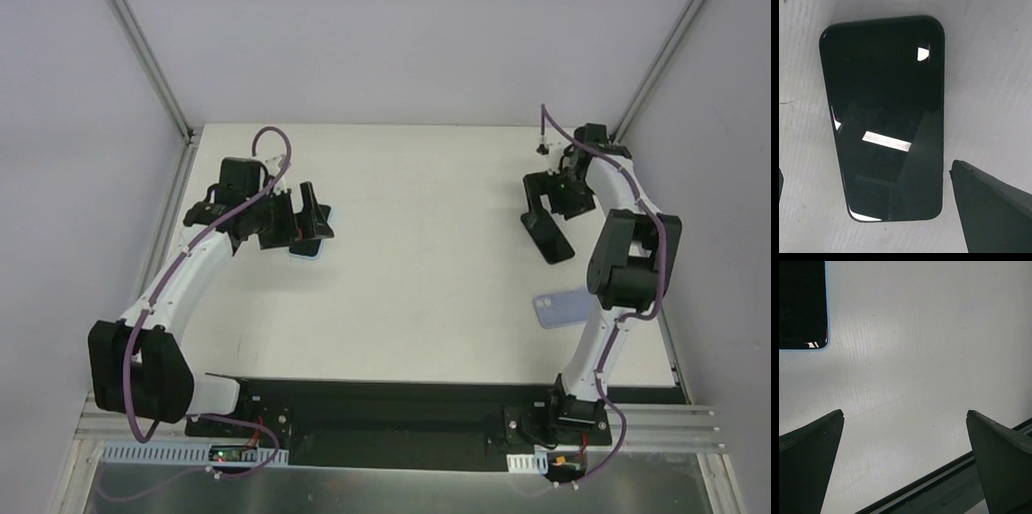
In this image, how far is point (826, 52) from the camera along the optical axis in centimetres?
17.0

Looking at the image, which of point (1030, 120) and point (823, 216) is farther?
point (823, 216)

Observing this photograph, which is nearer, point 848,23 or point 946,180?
point 848,23

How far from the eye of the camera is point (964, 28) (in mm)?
173

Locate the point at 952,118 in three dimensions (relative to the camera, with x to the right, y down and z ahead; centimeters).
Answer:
(3.0, -0.5, 19.8)

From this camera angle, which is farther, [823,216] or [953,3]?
[823,216]

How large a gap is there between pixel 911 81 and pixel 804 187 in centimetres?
11.6

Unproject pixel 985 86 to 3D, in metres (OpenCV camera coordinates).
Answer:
(0.049, -0.024, 0.189)

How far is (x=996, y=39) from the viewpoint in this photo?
6.96 inches

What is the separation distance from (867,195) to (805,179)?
0.159 ft

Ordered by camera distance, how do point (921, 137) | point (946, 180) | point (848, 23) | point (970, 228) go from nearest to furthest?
point (970, 228)
point (848, 23)
point (921, 137)
point (946, 180)

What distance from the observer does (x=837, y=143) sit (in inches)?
7.80

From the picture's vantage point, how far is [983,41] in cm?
17.7

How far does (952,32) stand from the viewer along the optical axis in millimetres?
173

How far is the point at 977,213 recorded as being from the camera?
0.393 ft

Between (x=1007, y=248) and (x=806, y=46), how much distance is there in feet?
0.481

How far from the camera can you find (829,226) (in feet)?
0.786

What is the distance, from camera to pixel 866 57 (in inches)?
6.80

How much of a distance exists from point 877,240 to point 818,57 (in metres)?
0.161

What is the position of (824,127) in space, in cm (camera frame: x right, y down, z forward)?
(-5.5, 0.1, 19.7)

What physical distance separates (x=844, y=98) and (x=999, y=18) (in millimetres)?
100

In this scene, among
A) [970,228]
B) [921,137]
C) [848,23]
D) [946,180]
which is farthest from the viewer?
[946,180]

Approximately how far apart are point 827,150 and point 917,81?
80 mm
